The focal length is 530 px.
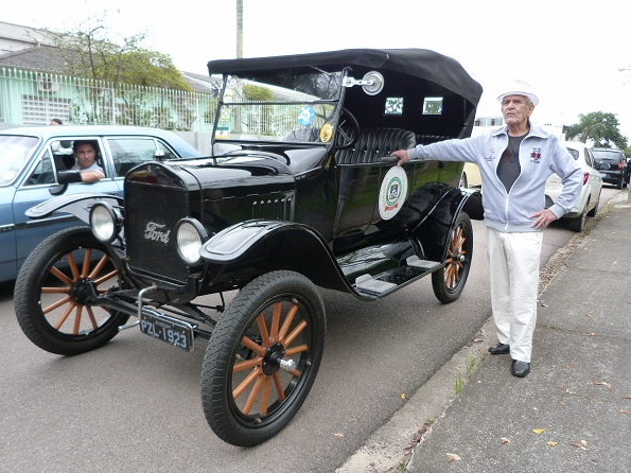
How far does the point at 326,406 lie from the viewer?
3.15 meters

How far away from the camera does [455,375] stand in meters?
3.58

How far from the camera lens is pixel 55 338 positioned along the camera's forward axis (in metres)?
3.49

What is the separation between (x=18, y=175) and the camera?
4853 mm

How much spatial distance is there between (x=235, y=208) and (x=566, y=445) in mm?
2220

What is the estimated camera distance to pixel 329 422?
9.76 ft

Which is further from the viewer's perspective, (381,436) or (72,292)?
(72,292)

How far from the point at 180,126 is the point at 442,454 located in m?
11.8

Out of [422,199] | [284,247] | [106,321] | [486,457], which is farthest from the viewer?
[422,199]

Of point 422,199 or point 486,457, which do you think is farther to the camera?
point 422,199

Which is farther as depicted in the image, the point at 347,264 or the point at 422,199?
the point at 422,199

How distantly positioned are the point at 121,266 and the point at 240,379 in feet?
3.47

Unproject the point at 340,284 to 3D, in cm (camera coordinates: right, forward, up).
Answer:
(16, 343, -31)

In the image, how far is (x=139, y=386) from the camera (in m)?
3.32

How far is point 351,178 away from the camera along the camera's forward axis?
3.97 metres

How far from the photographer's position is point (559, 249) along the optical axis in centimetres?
771

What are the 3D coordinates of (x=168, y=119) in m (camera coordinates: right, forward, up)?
(-3.62, 12.93, 2.87)

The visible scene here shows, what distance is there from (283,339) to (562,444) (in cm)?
155

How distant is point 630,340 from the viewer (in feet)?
13.7

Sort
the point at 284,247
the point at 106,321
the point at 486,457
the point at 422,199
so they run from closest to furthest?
the point at 486,457 → the point at 284,247 → the point at 106,321 → the point at 422,199

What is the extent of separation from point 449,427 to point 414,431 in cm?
19

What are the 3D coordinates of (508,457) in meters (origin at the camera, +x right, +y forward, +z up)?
(0.96, 2.64, -1.10)

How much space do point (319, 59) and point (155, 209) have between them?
1.57m
